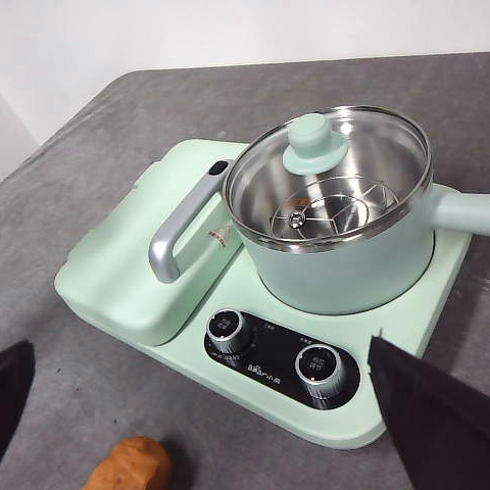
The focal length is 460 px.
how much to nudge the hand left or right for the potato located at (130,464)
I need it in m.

Left: 0.056 m

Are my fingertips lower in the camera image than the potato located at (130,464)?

No

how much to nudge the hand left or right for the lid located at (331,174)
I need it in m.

Right: 0.101 m

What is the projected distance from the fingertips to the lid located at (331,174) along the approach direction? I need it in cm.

25.0 cm

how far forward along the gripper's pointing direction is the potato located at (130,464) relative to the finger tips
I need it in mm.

170 mm

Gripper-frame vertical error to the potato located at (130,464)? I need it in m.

Down: 0.220 m

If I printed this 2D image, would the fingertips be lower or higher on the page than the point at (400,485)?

Higher

